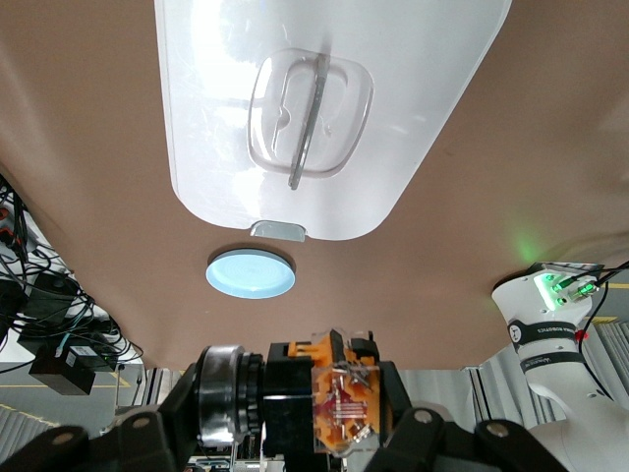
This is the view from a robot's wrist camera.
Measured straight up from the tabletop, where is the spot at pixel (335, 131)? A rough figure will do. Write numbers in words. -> six inches
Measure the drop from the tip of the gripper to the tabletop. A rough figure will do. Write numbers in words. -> fifteen inches
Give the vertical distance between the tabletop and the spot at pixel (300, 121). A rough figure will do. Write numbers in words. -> six inches
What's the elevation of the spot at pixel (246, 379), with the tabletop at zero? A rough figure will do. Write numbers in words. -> fifteen inches
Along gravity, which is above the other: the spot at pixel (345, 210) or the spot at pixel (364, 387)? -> the spot at pixel (364, 387)
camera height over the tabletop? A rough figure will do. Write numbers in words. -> seventeen inches
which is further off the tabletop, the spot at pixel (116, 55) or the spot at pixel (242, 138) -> the spot at pixel (242, 138)
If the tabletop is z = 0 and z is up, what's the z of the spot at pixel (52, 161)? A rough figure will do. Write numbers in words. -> zero inches
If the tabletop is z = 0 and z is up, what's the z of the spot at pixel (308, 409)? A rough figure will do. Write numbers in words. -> sixteen inches
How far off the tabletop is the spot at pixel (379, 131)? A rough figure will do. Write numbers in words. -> six inches
